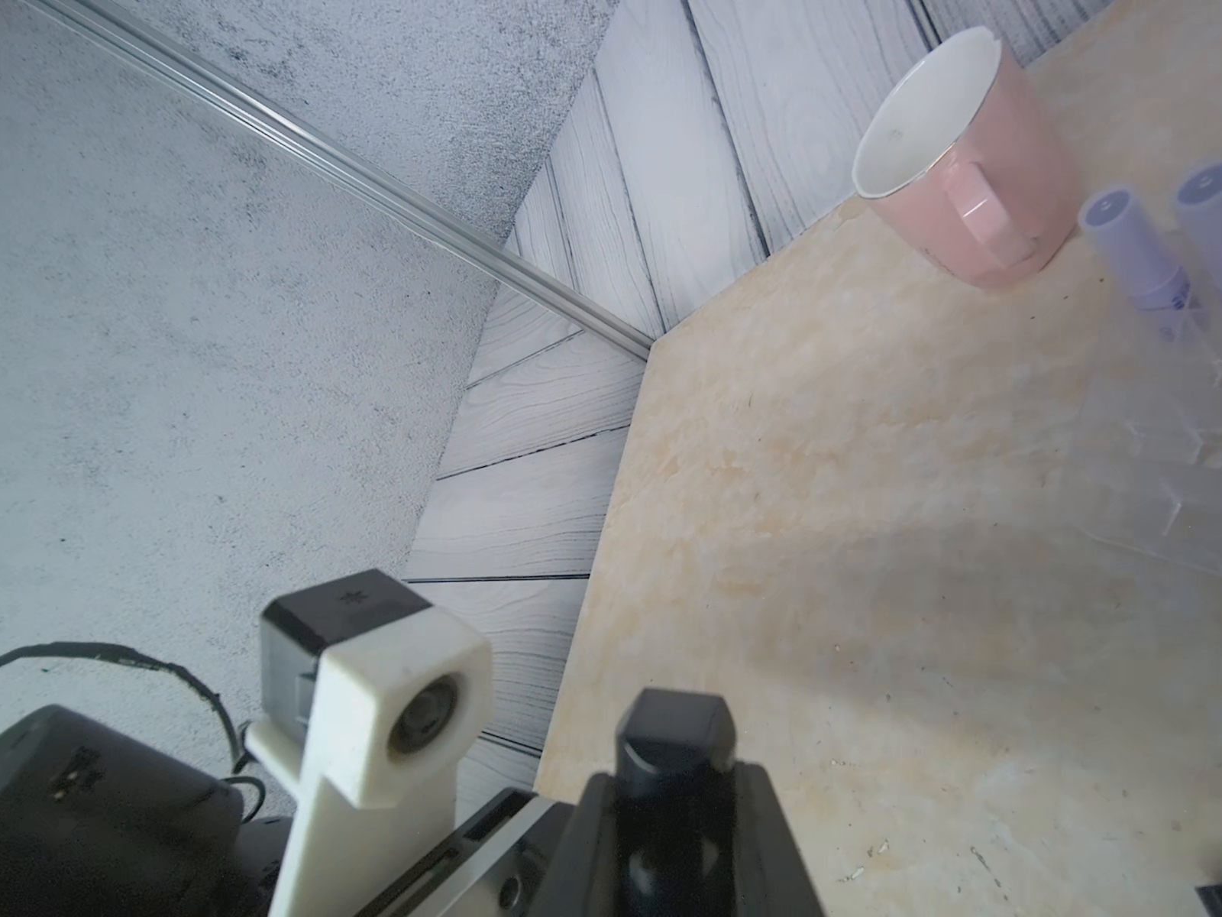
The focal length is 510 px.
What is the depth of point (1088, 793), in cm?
20.8
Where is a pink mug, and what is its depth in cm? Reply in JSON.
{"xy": [962, 160], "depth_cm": 24.6}
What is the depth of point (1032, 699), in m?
0.235
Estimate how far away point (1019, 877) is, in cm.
21.7
